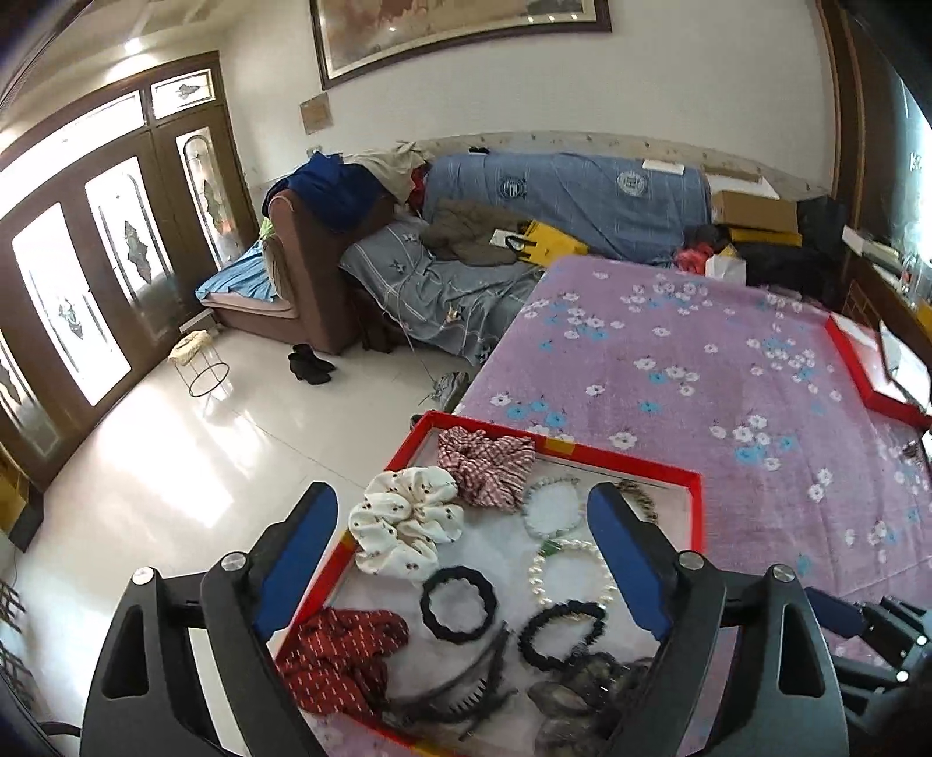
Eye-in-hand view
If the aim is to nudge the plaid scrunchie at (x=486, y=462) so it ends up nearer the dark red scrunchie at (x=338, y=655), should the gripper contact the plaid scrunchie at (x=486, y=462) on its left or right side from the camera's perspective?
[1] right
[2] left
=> [1] right
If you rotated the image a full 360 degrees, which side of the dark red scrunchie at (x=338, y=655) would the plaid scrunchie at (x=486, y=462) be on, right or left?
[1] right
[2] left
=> [1] right
